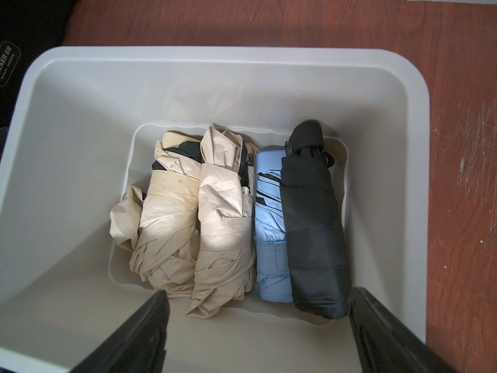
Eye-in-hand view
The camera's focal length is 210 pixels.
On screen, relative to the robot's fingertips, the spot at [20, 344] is lower.
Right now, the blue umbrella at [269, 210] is 0.136 m from the gripper tips.
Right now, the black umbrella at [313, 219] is 0.095 m from the gripper tips.
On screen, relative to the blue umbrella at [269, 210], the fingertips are lower.
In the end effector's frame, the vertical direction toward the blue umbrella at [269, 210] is down.
